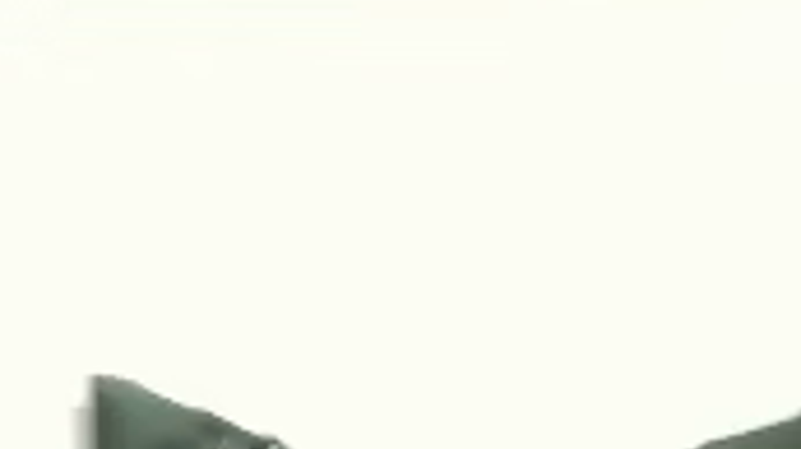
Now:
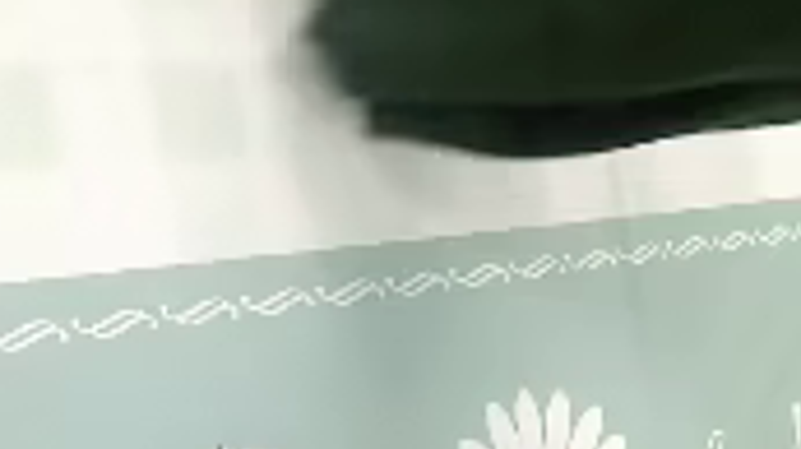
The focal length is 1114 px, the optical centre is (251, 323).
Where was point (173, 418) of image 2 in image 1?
out of view
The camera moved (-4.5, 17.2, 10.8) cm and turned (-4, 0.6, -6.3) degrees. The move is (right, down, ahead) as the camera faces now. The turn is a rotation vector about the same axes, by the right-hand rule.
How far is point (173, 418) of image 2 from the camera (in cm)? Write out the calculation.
Same point in image 1: out of view, so can't triangulate
Estimated depth ≈ 40.7 cm
